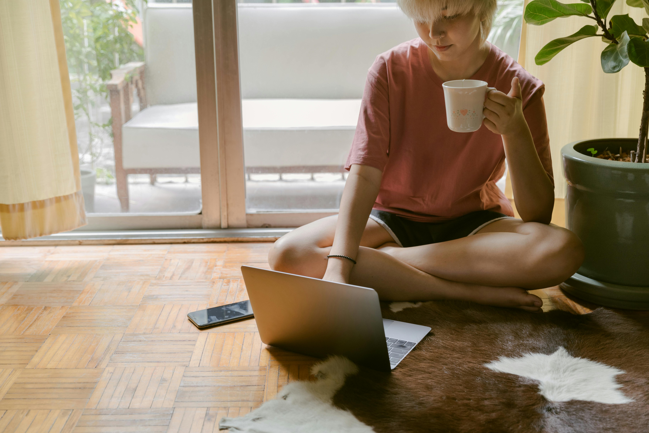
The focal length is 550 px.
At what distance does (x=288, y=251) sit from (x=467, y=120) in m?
0.55

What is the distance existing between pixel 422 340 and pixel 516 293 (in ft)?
0.97

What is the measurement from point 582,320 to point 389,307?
1.54 feet

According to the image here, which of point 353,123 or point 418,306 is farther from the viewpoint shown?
point 353,123

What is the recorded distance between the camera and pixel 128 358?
1.25 meters

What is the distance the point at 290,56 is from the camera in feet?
6.26

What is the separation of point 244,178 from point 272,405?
110 centimetres

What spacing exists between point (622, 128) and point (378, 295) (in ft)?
3.75

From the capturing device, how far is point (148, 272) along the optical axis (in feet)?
5.65

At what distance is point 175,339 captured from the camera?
133 cm

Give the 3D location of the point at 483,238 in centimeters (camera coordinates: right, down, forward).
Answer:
(40, 5, 138)

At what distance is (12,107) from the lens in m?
1.64

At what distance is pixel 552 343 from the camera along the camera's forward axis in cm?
124

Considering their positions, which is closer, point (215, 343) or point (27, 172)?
point (215, 343)

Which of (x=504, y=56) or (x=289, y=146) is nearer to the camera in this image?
(x=504, y=56)

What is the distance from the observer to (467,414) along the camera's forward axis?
3.29ft

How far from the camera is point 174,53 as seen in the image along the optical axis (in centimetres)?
187

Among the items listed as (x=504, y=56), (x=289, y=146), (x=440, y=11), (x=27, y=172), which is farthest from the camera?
(x=289, y=146)

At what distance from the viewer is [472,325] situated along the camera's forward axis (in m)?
1.30

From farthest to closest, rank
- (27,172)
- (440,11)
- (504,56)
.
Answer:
(27,172)
(504,56)
(440,11)

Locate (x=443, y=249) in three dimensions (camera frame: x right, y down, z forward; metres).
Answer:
(0.30, 0.08, 1.40)

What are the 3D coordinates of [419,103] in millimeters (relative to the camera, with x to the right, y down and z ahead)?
(241, -286, 1408)

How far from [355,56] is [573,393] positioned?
1281 millimetres
